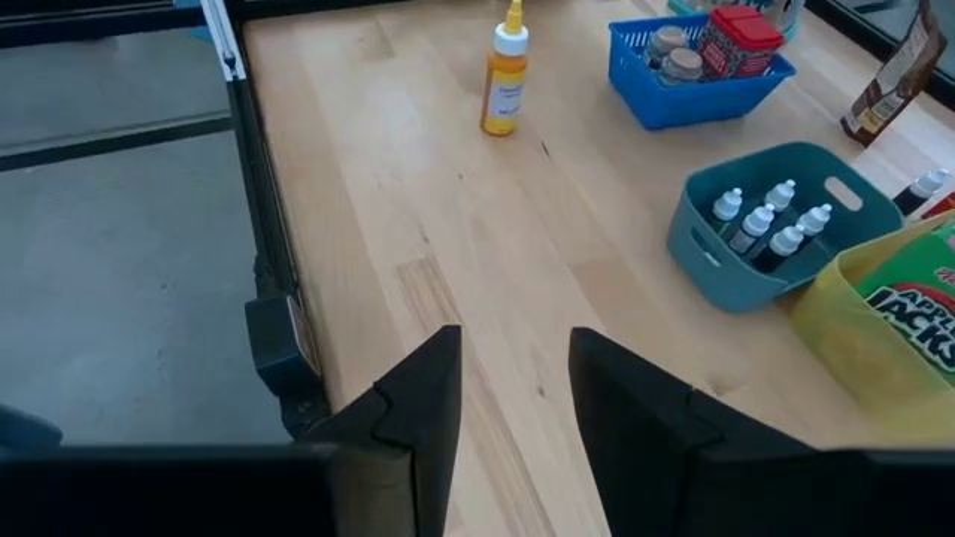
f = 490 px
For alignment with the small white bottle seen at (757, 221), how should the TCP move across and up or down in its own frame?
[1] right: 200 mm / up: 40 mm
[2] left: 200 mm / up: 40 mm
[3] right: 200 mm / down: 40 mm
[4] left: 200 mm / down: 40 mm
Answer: [3]
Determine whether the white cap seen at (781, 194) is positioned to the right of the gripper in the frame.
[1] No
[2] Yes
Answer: [2]
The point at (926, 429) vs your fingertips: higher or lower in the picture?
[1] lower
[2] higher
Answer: [1]
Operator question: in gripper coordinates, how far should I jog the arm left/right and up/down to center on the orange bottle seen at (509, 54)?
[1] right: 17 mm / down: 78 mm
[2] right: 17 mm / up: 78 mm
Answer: [2]
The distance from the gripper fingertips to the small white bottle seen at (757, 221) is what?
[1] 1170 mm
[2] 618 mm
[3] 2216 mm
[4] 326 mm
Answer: [4]
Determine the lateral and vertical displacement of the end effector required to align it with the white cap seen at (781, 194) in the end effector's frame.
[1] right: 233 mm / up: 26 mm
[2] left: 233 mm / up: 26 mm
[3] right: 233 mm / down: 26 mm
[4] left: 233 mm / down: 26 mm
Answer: [3]
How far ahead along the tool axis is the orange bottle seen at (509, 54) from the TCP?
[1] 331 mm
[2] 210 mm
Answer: [1]
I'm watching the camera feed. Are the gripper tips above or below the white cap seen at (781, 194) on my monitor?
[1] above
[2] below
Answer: [2]
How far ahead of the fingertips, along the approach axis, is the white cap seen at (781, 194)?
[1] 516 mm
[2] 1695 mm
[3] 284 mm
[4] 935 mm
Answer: [3]
